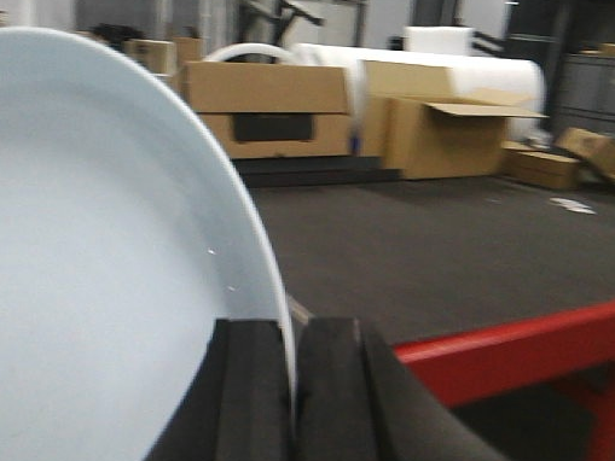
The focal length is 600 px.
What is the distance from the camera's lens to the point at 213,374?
0.098 meters

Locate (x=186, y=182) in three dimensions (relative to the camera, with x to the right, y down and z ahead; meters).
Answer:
(-0.032, -0.013, 0.155)

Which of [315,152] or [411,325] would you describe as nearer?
[411,325]

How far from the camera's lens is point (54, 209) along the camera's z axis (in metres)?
0.176

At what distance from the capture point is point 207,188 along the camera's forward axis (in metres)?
0.149

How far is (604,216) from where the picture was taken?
1.546 m

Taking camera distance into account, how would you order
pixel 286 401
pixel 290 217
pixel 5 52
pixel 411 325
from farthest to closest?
pixel 290 217 → pixel 411 325 → pixel 5 52 → pixel 286 401

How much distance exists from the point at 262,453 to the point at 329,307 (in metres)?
0.813

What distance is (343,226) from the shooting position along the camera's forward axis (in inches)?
47.42

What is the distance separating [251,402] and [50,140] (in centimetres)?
12.3

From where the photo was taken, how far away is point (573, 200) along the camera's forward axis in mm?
1668

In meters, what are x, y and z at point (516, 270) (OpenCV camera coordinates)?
(0.368, 0.070, 1.077)

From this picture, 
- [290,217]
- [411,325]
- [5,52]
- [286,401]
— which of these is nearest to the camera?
[286,401]

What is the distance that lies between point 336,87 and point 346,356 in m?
1.555

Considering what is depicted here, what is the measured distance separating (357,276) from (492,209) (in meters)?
0.644

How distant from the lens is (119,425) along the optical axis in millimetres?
165

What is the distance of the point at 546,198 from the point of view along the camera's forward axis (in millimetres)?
1670

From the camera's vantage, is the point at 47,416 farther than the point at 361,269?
No

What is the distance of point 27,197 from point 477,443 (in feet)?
0.489

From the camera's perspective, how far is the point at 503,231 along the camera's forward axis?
1.298 metres

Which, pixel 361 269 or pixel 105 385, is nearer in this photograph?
pixel 105 385

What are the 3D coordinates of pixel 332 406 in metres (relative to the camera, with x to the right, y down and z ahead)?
(0.004, 0.026, 0.091)
